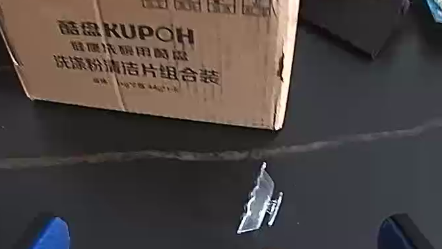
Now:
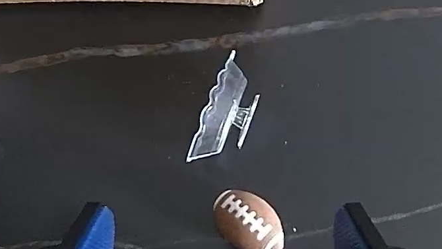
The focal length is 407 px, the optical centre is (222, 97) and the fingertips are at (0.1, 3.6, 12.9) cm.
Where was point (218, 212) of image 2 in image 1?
out of view
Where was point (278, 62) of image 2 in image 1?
[292, 170]
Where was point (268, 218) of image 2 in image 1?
out of view
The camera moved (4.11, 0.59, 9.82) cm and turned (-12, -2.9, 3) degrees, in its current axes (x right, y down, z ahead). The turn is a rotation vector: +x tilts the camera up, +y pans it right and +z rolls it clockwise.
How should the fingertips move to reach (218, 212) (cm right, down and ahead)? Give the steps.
In image 1: out of view, so can't triangulate
Depth by eye ≈ 15.0 cm
Right of the camera = (x - centre x) * depth / focal length = (218 - 222) * 15.0 / 407 = -0.1 cm
Down from the camera = (y - centre y) * depth / focal length = (212 - 97) * 15.0 / 407 = 4.2 cm
Offset = (right, down, depth) - fingertips = (-0.1, 4.2, 15.0) - (0.1, 3.6, 12.9) = (-0.2, 0.6, 2.1) cm
Would the fingertips close on that exact spot? no
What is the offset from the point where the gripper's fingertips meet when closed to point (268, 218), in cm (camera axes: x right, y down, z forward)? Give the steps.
In image 1: out of view, so can't triangulate
Depth by eye ≈ 14.2 cm
Right of the camera ≈ 1.6 cm
Down from the camera ≈ 4.4 cm
Offset = (right, down, depth) - fingertips = (1.6, 4.4, 14.2) - (0.1, 3.6, 12.9) = (1.5, 0.8, 1.3) cm
Would the fingertips close on that exact spot? maybe
